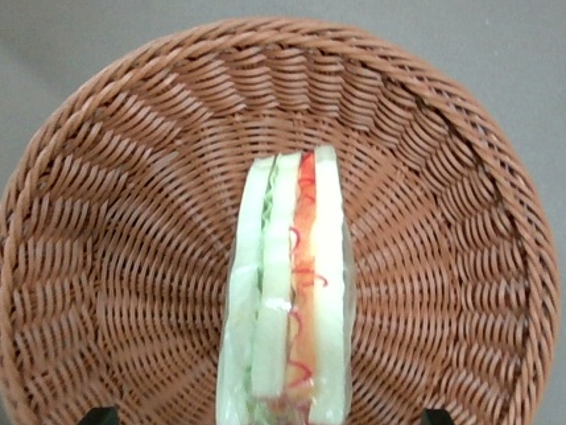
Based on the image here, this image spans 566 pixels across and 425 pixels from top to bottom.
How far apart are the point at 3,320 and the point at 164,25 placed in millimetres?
187

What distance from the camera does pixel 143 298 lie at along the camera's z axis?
0.304 meters

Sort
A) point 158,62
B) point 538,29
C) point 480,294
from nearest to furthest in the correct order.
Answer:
1. point 158,62
2. point 480,294
3. point 538,29

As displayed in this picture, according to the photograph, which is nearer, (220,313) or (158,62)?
(158,62)

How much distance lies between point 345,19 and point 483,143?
0.387 ft

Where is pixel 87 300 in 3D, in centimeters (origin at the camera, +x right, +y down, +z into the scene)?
(-11.5, 5.2, 30.5)

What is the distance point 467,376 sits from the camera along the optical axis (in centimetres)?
28.0

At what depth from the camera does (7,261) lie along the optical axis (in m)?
0.266

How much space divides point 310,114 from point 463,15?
0.108 m

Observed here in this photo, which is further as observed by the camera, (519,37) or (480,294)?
(519,37)

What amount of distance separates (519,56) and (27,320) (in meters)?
0.316

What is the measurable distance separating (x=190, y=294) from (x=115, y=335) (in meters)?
0.052

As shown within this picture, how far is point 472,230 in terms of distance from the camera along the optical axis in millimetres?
276

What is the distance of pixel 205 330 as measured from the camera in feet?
0.988

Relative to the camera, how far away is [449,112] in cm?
24.8

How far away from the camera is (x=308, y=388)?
18.6 centimetres

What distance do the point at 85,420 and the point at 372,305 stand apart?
182 millimetres

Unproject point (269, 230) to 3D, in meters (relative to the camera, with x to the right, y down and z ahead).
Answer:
(-0.006, 0.009, 0.238)

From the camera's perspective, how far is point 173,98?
278 mm

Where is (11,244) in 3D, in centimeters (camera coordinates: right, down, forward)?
(-13.7, 1.7, 26.5)

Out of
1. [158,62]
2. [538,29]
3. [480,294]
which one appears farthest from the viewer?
[538,29]

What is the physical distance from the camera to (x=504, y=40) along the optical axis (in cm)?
30.3

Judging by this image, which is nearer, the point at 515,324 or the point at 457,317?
the point at 515,324
